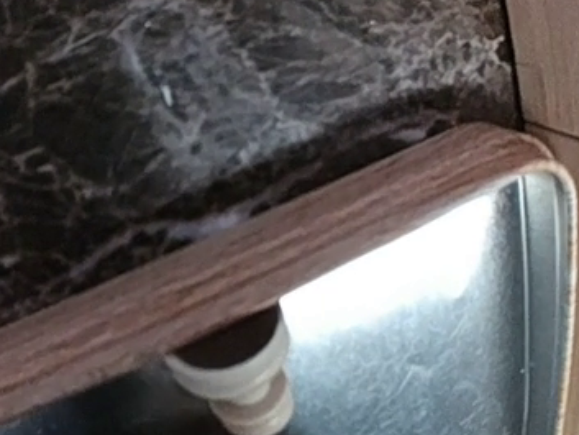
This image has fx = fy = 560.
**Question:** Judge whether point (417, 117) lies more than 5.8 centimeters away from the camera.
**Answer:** yes

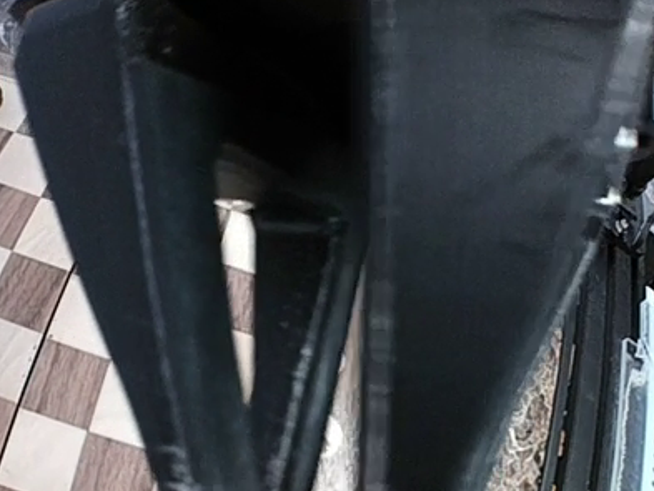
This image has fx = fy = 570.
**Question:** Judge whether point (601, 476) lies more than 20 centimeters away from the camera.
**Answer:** yes

